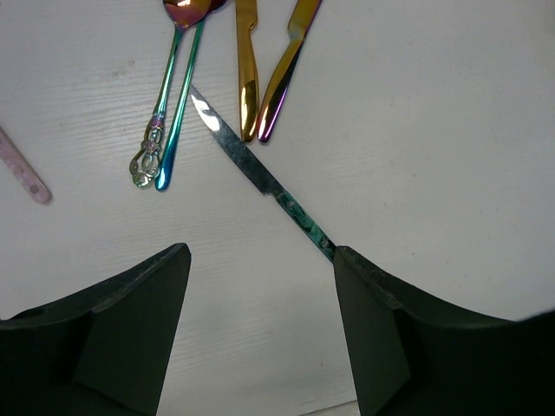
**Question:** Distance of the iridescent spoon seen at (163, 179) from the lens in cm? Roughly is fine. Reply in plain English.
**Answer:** Along the camera's viewing axis, the iridescent spoon seen at (163, 179) is 28 centimetres out.

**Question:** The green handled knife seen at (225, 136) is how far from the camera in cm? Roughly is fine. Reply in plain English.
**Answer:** The green handled knife seen at (225, 136) lies at roughly 29 centimetres from the camera.

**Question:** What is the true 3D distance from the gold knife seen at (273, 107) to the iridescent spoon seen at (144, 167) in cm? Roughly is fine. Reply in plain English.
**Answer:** The Euclidean distance from the gold knife seen at (273, 107) to the iridescent spoon seen at (144, 167) measures 12 centimetres.

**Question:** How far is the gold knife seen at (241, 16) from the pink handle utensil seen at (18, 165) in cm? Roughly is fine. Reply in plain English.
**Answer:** A string stretched from the gold knife seen at (241, 16) to the pink handle utensil seen at (18, 165) would measure 22 centimetres.

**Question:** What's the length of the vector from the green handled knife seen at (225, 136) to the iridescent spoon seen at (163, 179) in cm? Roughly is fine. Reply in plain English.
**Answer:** The actual distance between the green handled knife seen at (225, 136) and the iridescent spoon seen at (163, 179) is close to 6 centimetres.

